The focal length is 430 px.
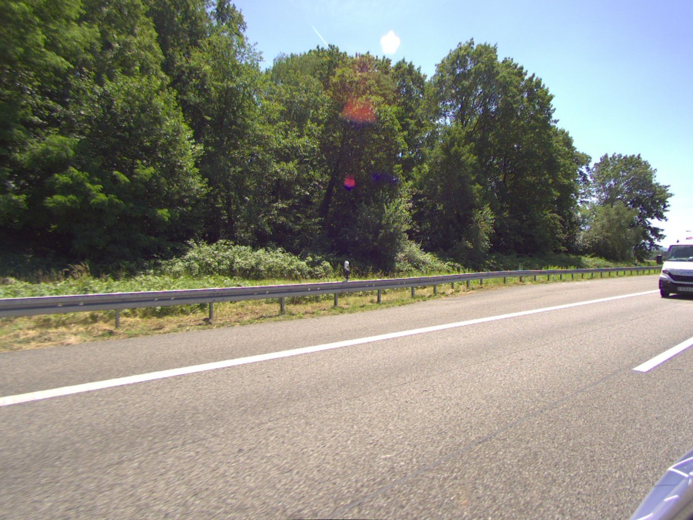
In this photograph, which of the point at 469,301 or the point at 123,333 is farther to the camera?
the point at 469,301

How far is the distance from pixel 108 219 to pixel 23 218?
3813mm

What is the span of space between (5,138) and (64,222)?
4.88 metres

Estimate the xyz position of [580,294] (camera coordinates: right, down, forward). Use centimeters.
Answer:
(912, 129, 1700)

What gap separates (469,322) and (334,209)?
28.2 m

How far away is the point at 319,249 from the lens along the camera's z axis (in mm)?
33705

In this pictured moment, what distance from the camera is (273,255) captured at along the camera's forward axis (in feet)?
94.3

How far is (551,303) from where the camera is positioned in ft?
43.7

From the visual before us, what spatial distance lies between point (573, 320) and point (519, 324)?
5.46ft

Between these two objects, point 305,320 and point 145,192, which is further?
point 145,192

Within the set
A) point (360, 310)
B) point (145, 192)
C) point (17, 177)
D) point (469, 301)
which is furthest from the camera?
point (145, 192)

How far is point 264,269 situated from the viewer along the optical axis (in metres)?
26.4

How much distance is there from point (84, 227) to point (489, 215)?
32.9 metres

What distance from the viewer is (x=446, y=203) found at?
45126mm

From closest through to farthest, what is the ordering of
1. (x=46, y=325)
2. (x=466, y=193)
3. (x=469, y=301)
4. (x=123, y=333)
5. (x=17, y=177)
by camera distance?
(x=123, y=333) < (x=46, y=325) < (x=469, y=301) < (x=17, y=177) < (x=466, y=193)

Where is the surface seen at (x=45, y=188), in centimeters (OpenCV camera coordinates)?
(-1545, -355, 2173)

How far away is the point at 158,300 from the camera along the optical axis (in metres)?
8.69

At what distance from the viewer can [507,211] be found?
51.4 metres

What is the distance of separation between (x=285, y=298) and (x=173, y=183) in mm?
18330

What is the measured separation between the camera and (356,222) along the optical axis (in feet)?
122

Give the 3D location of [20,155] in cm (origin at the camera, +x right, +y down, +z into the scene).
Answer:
(-1595, -493, 2062)

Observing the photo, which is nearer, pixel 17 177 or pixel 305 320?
pixel 305 320

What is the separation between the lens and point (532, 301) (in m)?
14.0
